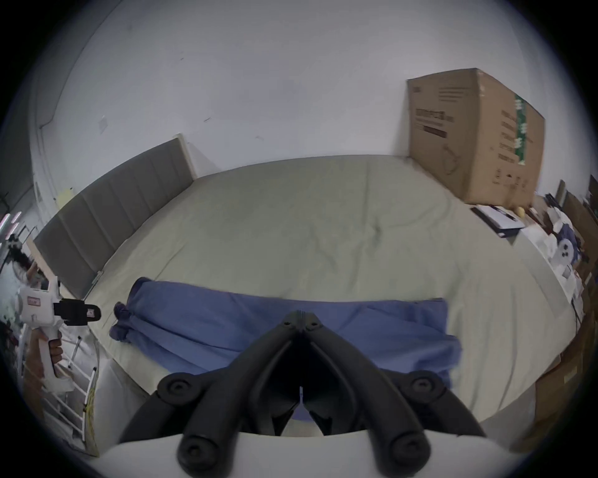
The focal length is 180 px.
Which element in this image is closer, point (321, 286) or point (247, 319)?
point (247, 319)

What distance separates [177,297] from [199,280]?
0.217ft

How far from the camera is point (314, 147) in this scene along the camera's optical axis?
988mm

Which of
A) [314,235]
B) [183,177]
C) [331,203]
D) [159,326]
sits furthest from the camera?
[183,177]

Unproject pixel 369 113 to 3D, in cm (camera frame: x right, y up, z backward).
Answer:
(40.9, 72.5, -80.0)

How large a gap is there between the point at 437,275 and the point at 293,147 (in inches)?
40.01

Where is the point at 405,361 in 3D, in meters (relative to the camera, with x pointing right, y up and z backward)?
(0.138, -0.157, -0.166)

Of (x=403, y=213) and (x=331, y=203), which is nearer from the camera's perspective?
(x=403, y=213)

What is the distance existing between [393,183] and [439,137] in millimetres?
356

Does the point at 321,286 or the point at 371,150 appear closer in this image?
the point at 321,286

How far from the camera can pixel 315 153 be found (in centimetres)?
101.2

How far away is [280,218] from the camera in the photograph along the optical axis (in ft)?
1.629

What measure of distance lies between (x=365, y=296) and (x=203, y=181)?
3.779 ft

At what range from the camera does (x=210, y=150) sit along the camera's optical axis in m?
1.048

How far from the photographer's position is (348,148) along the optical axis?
96.1 centimetres

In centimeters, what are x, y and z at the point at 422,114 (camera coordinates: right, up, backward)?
(63.3, 64.2, -61.1)

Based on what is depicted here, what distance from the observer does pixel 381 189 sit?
56.0cm

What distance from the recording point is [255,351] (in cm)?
6.1

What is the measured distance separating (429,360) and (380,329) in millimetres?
89

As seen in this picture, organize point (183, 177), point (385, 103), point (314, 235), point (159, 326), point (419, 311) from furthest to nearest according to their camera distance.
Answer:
point (183, 177) → point (385, 103) → point (314, 235) → point (159, 326) → point (419, 311)

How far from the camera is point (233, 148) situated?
1037mm

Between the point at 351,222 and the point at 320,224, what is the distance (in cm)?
8.1

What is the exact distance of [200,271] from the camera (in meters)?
0.373
